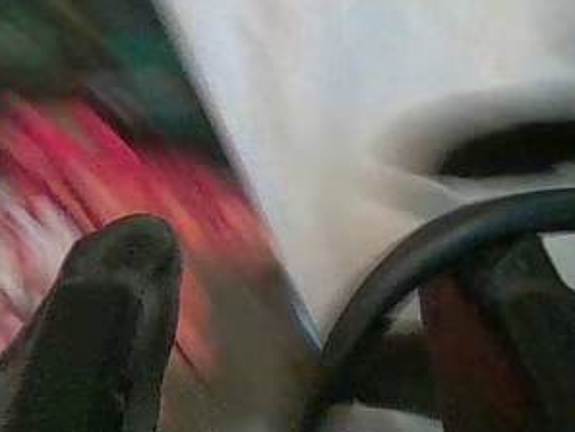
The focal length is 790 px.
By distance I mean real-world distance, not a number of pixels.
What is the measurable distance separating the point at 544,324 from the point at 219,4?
22.7cm

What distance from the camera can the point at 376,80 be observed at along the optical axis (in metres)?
0.281

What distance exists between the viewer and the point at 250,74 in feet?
0.864

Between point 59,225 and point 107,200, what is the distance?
1.5 cm

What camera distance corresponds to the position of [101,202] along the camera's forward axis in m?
0.213

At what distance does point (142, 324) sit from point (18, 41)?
0.609ft

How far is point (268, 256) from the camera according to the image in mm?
223

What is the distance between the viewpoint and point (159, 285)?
88mm

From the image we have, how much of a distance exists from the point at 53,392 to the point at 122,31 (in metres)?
0.204

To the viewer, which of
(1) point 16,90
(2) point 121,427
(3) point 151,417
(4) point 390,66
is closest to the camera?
(2) point 121,427

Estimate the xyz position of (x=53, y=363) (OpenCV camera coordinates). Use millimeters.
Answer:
(-20, 13, 67)

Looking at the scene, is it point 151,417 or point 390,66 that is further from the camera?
point 390,66

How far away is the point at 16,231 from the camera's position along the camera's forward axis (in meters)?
0.201

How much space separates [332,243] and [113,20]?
0.102m

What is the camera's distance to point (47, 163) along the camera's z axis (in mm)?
214

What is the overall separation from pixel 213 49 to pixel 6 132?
0.264 feet

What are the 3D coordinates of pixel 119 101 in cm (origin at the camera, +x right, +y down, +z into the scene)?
(-5.1, -3.4, 23.4)

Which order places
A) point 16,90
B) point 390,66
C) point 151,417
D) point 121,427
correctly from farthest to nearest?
point 390,66 > point 16,90 > point 151,417 > point 121,427

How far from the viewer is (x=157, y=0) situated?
26.6 centimetres

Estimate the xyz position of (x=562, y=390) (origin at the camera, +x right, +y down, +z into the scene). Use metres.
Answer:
(0.023, 0.014, 0.067)

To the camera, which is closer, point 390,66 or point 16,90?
point 16,90

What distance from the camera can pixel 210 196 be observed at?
22.7 centimetres
